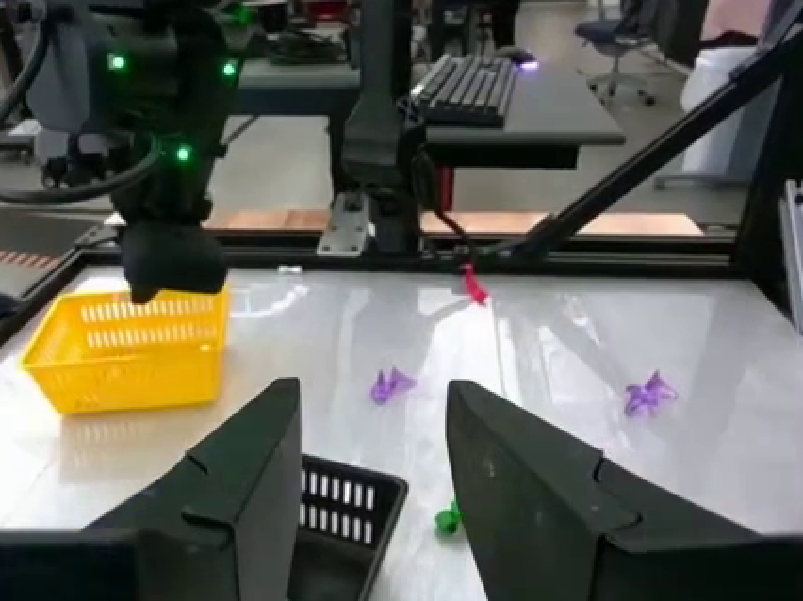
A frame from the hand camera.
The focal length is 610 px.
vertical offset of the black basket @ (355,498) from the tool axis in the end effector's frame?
6.7 inches down
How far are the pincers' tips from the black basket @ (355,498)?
10.1 inches
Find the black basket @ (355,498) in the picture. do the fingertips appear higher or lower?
higher
